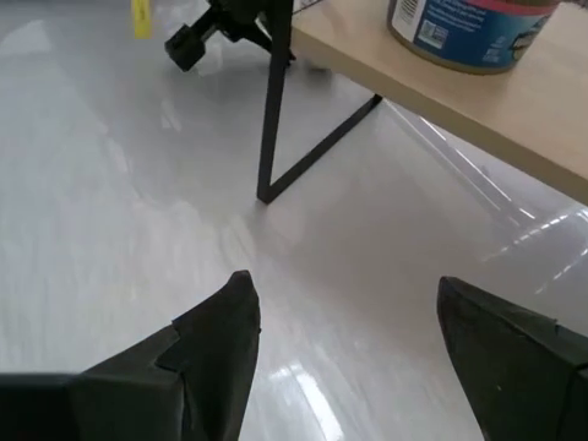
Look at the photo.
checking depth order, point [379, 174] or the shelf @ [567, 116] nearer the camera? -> the shelf @ [567, 116]
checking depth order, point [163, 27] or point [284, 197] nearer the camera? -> point [284, 197]
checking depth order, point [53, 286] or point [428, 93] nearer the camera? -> point [428, 93]
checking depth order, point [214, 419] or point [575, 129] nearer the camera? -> point [214, 419]
